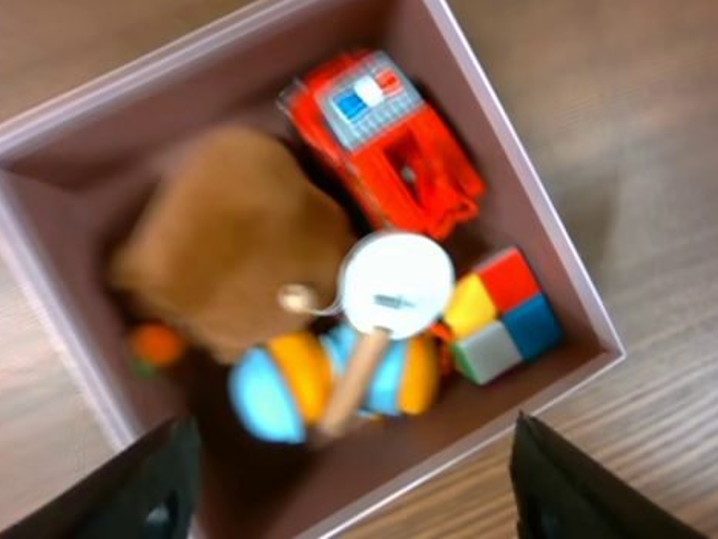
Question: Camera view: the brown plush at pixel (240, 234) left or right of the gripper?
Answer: Left.

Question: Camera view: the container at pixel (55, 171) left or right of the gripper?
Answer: Left.

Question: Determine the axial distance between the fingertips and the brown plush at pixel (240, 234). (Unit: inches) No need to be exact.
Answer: 5 in.

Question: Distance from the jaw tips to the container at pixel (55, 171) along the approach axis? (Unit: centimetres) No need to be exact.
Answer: 15 cm.

